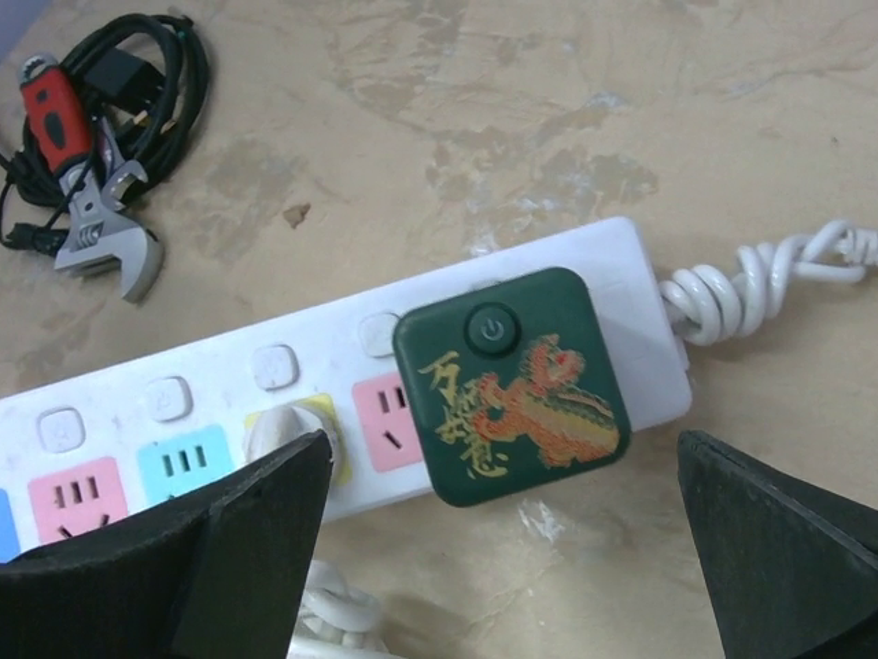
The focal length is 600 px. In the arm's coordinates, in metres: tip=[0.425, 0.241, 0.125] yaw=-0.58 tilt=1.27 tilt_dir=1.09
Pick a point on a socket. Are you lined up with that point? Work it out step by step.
Socket: pixel (78, 494)
Going straight down, the gripper lands at: (524, 460)
Offset right in the image ≈ -0.172 m
Offset up in the image ≈ 0.000 m
Image right, in the arm's axes = (cos(yaw), sin(yaw)) = (cos(-0.58), sin(-0.58)) = (0.836, -0.548)
Image up, in the arm's axes = (-sin(yaw), cos(yaw)) = (0.548, 0.836)
Move = offset right * image right + offset up * image up = -0.172 * (0.836, -0.548) + 0.000 * (0.548, 0.836) = (-0.144, 0.094) m
New position = tip + move = (0.425, 0.241) + (-0.144, 0.094) = (0.281, 0.335) m
Distance to move = sqrt((-0.144)^2 + 0.094^2) = 0.172 m
Lined up (within 0.02 m)? 0.172 >= 0.02, so no
